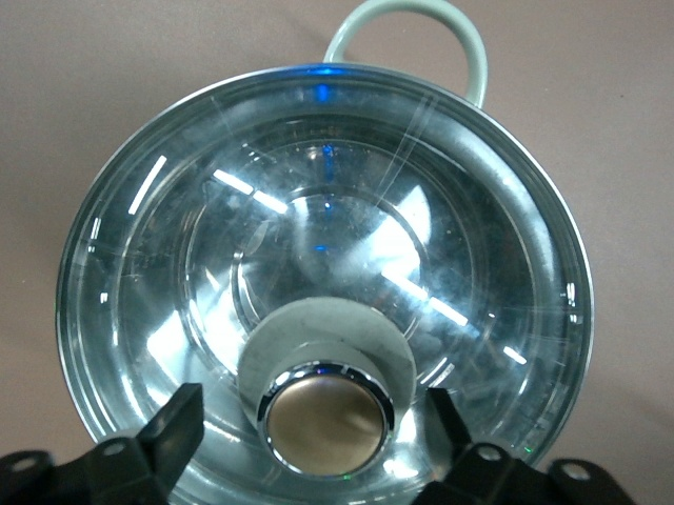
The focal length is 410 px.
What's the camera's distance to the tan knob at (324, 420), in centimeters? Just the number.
12.7

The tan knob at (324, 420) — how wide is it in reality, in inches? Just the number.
1.5

